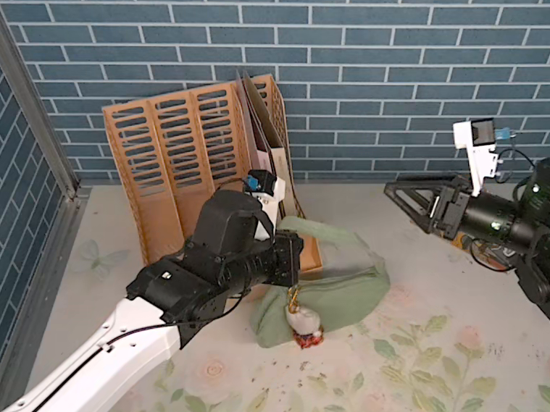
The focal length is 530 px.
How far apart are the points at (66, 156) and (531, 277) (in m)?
1.03
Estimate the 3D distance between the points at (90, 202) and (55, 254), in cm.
14.0
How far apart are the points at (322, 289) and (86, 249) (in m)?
0.56
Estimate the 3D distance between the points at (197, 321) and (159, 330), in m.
0.05
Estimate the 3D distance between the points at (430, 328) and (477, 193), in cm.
42.3
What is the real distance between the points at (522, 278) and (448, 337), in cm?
41.5
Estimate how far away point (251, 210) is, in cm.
57.8
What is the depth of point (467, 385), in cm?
92.7
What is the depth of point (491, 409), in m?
0.90
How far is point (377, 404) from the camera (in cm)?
90.3
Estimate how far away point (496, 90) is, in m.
1.08
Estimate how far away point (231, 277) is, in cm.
60.2
